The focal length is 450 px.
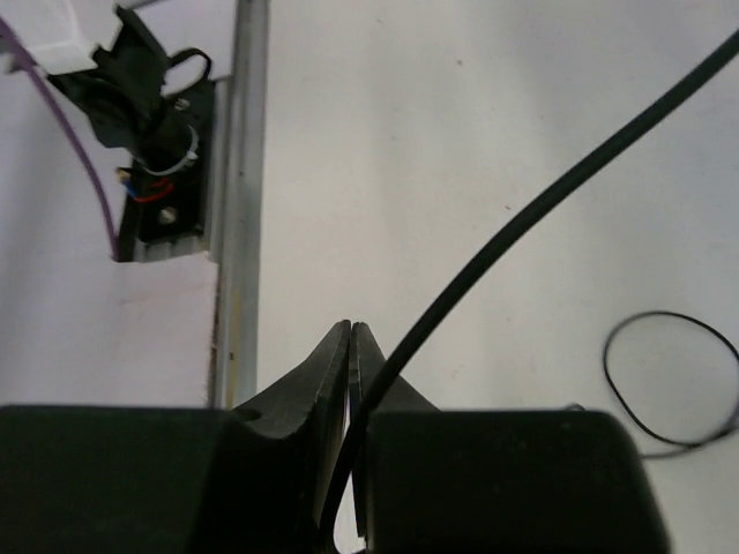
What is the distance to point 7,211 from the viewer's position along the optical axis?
0.495 m

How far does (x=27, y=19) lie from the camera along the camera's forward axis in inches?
11.93

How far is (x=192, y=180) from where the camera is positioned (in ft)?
1.447

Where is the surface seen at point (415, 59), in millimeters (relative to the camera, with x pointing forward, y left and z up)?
(445, -45, 223)

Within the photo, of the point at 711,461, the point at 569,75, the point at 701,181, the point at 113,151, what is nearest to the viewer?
the point at 711,461

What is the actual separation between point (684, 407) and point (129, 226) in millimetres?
481

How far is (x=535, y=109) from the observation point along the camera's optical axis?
0.392 metres

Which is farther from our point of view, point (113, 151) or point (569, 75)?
point (113, 151)

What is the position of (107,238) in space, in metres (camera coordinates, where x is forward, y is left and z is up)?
(0.448, 0.261, 0.046)

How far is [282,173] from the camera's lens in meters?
0.428

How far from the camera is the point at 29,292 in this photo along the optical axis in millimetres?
445

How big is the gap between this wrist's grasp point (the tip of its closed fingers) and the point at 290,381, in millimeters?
56

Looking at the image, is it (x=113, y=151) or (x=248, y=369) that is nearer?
(x=248, y=369)

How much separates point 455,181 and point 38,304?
413 mm

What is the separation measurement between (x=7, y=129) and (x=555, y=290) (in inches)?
25.64

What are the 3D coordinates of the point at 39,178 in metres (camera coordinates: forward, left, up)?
(0.505, 0.373, 0.119)

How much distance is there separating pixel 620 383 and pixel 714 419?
0.180ft

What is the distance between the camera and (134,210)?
442 millimetres

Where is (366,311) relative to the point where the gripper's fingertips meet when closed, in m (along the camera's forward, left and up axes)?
(0.208, -0.004, -0.005)

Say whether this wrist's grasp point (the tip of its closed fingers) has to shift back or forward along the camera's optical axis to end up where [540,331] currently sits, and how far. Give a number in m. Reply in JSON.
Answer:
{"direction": "forward", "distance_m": 0.173}

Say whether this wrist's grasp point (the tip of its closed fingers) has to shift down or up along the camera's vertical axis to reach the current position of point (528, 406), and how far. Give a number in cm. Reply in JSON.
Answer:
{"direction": "down", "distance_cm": 6.7}

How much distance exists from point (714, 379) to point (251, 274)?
34.9 centimetres

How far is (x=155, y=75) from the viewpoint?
393 mm

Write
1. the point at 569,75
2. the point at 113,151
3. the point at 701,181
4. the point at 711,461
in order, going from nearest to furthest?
the point at 711,461 < the point at 701,181 < the point at 569,75 < the point at 113,151

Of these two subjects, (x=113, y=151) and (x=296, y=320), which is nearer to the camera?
(x=296, y=320)

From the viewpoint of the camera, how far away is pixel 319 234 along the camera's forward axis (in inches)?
15.50

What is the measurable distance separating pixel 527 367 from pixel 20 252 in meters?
0.510
